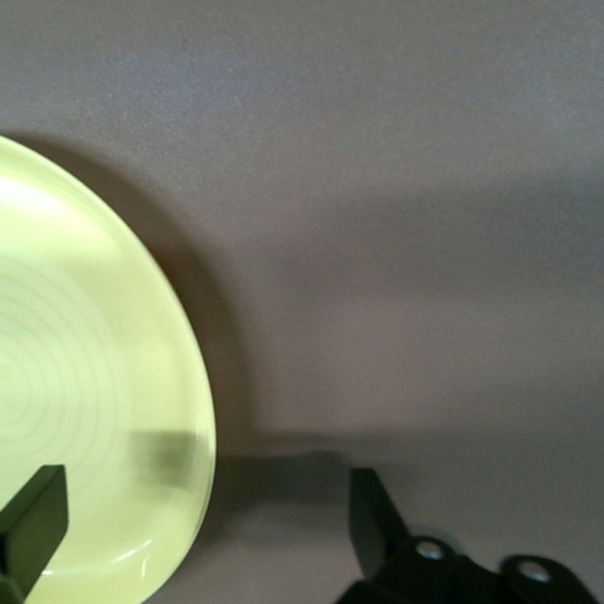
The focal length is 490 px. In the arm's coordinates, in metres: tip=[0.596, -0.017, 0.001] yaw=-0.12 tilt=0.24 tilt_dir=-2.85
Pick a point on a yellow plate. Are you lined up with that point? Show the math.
Yellow plate: pixel (18, 339)
Going straight down, the gripper lands at: (213, 481)
Error right in the picture ≈ -0.071 m
Error up in the picture ≈ 0.046 m
Picture right, in the arm's axes = (cos(yaw), sin(yaw)) = (cos(-0.12), sin(-0.12)) = (0.993, -0.120)
Picture up, in the arm's axes = (-sin(yaw), cos(yaw)) = (0.120, 0.993)
Move = error right × picture right + error up × picture up = -0.071 × (0.993, -0.120) + 0.046 × (0.120, 0.993) = (-0.065, 0.054) m
Goal = tip + move = (0.596, -0.017) + (-0.065, 0.054) = (0.531, 0.037) m
Length of the move = √((-0.065)² + 0.054²) = 0.085 m
Lined up (within 0.02 m)? 0.085 ≥ 0.02, so no
